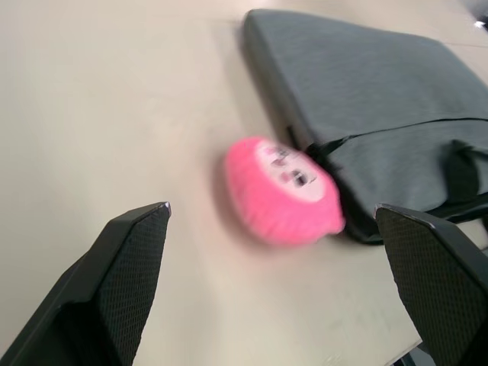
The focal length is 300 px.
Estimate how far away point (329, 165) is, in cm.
24.1
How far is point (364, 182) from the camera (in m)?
0.246
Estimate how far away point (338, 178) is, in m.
0.235
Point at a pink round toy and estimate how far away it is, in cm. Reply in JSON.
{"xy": [280, 192], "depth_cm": 19.7}
